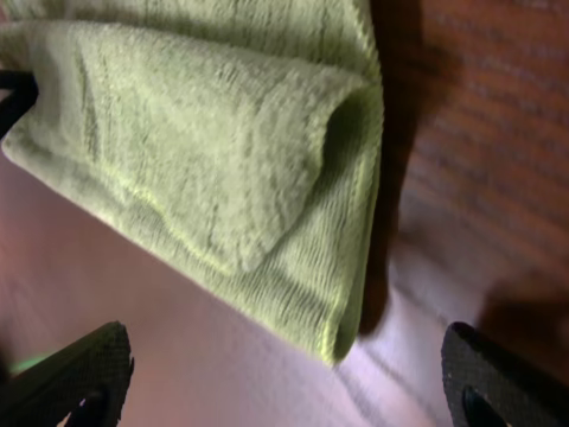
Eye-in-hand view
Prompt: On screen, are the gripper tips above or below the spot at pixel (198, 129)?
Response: Below.

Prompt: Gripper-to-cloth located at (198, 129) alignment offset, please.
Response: 2.9 cm left; 4.2 cm up.

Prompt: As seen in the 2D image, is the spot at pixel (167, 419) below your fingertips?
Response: Yes.

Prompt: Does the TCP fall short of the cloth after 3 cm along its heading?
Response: Yes.

